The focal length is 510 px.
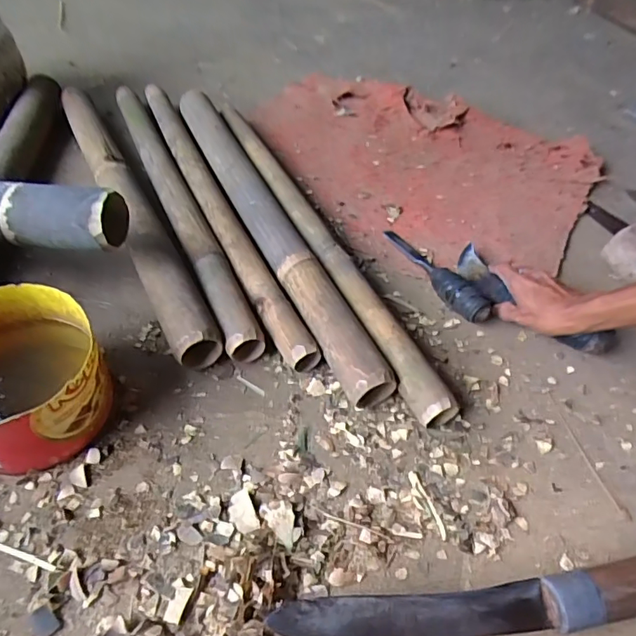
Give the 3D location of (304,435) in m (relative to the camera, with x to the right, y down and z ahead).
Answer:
(-0.014, 0.120, 0.514)

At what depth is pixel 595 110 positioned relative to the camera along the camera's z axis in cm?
96.2

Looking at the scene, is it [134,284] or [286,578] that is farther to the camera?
[134,284]

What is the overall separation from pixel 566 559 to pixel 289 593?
24.4cm

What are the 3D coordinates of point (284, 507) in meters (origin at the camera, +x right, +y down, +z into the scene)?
(-0.030, 0.170, 0.454)

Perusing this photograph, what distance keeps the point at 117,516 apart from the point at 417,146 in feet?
2.344

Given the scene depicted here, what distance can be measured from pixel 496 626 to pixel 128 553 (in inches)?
11.85

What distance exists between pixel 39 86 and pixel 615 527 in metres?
1.053

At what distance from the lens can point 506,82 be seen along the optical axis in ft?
3.301

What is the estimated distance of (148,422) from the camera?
0.514m

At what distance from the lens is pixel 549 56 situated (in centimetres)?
107.8

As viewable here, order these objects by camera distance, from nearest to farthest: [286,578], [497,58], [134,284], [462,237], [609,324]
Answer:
[286,578]
[609,324]
[134,284]
[462,237]
[497,58]

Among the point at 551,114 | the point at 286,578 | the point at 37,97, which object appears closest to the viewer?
the point at 286,578

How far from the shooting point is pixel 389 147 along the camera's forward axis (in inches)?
34.10

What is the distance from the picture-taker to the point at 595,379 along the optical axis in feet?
1.877

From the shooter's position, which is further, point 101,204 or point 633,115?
point 633,115

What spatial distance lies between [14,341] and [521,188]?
721 mm

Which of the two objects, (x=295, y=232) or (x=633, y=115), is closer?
(x=295, y=232)

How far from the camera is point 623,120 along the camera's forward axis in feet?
3.086

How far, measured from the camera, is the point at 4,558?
42.0 centimetres

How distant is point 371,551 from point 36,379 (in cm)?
38.7

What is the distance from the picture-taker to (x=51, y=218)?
52.0 centimetres

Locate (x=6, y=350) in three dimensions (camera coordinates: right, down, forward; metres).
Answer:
(-0.320, 0.033, 0.520)
